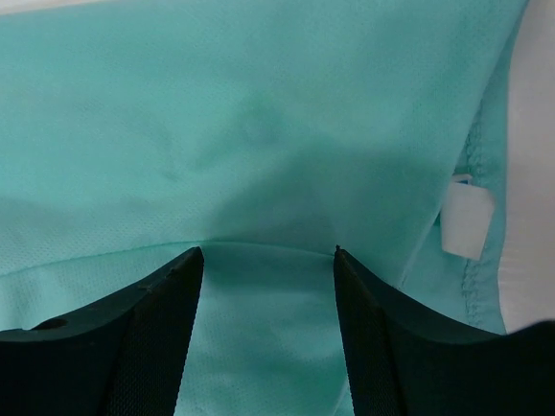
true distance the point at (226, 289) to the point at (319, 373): 5 cm
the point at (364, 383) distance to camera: 9 cm
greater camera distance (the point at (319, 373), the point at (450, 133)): The point at (319, 373)
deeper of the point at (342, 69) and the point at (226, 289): The point at (226, 289)
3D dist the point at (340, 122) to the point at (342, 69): 2 cm
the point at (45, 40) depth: 15 cm
